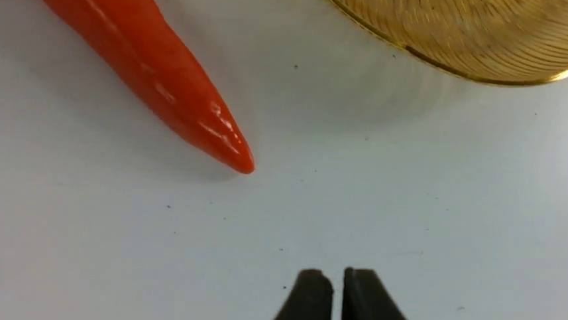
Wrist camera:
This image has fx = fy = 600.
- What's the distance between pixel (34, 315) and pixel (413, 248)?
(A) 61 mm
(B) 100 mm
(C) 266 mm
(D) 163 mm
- (D) 163 mm
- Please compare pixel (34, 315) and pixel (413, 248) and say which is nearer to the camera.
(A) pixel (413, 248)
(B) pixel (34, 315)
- (B) pixel (34, 315)
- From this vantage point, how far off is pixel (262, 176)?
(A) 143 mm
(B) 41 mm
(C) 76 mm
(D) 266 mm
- (D) 266 mm
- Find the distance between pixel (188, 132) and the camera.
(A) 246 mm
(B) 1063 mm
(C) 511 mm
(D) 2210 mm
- (A) 246 mm
